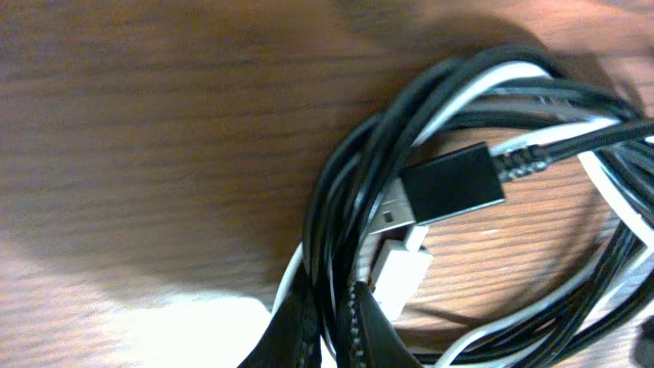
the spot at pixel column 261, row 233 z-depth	86mm
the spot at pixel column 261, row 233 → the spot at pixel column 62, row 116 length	49mm
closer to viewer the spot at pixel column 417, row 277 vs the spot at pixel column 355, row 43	The spot at pixel column 355, row 43
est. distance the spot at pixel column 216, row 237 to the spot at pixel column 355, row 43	57mm
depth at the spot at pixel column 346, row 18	71mm
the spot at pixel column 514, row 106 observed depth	81mm
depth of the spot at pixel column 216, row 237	84mm
